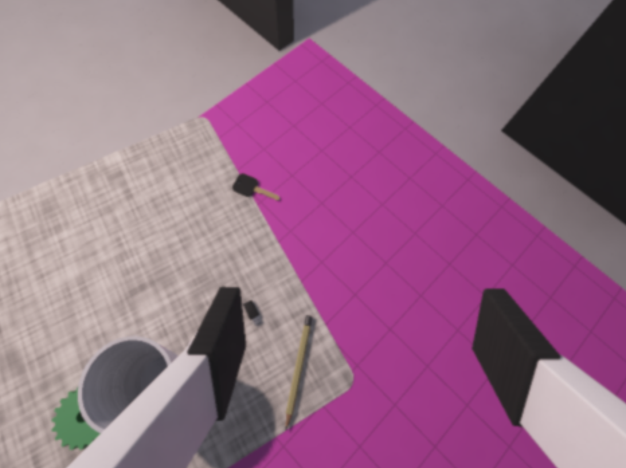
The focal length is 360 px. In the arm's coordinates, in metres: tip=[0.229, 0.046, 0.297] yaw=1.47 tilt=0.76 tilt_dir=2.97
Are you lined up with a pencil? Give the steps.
Pencil: at (298, 369)
Where the gripper would land if it went straight down: (318, 349)
Error right in the picture ≈ -0.020 m
Error up in the picture ≈ -0.018 m
Picture right, in the arm's axes = (cos(yaw), sin(yaw)) = (cos(1.47), sin(1.47)) = (0.101, 0.995)
Picture up, in the arm's axes = (-sin(yaw), cos(yaw)) = (-0.995, 0.101)
Move = error right * picture right + error up * picture up = -0.020 * (0.101, 0.995) + (-0.018) * (-0.995, 0.101) = (0.016, -0.022) m
Target = tip + move = (0.229, 0.046) + (0.016, -0.022) = (0.245, 0.024) m
Distance to move = sqrt(0.016^2 + (-0.022)^2) = 0.027 m
Lined up (within 0.02 m)? 0.027 >= 0.02, so no
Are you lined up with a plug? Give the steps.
Plug: at (251, 311)
Where the gripper would land if it went straight down: (318, 349)
Error right in the picture ≈ -0.070 m
Error up in the picture ≈ 0.037 m
Picture right, in the arm's axes = (cos(yaw), sin(yaw)) = (cos(1.47), sin(1.47)) = (0.101, 0.995)
Picture up, in the arm's axes = (-sin(yaw), cos(yaw)) = (-0.995, 0.101)
Move = error right * picture right + error up * picture up = -0.070 * (0.101, 0.995) + 0.037 * (-0.995, 0.101) = (-0.044, -0.066) m
Target = tip + move = (0.229, 0.046) + (-0.044, -0.066) = (0.185, -0.020) m
Distance to move = sqrt((-0.044)^2 + (-0.066)^2) = 0.079 m
Lined up (within 0.02 m)? 0.079 >= 0.02, so no
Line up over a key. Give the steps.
Key: at (250, 187)
Where the gripper would land if it went straight down: (318, 349)
Error right in the picture ≈ -0.082 m
Error up in the picture ≈ 0.184 m
Picture right, in the arm's axes = (cos(yaw), sin(yaw)) = (cos(1.47), sin(1.47)) = (0.101, 0.995)
Picture up, in the arm's axes = (-sin(yaw), cos(yaw)) = (-0.995, 0.101)
Move = error right * picture right + error up * picture up = -0.082 * (0.101, 0.995) + 0.184 * (-0.995, 0.101) = (-0.191, -0.063) m
Target = tip + move = (0.229, 0.046) + (-0.191, -0.063) = (0.038, -0.017) m
Distance to move = sqrt((-0.191)^2 + (-0.063)^2) = 0.201 m
Lined up already (within 0.02 m)? 0.201 >= 0.02, so no
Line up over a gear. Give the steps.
Gear: at (73, 424)
Where the gripper would land if it went straight down: (318, 349)
Error right in the picture ≈ -0.220 m
Error up in the picture ≈ -0.065 m
Picture right, in the arm's axes = (cos(yaw), sin(yaw)) = (cos(1.47), sin(1.47)) = (0.101, 0.995)
Picture up, in the arm's axes = (-sin(yaw), cos(yaw)) = (-0.995, 0.101)
Move = error right * picture right + error up * picture up = -0.220 * (0.101, 0.995) + (-0.065) * (-0.995, 0.101) = (0.042, -0.225) m
Target = tip + move = (0.229, 0.046) + (0.042, -0.225) = (0.271, -0.179) m
Distance to move = sqrt(0.042^2 + (-0.225)^2) = 0.229 m
Lined up already (within 0.02 m)? 0.229 >= 0.02, so no
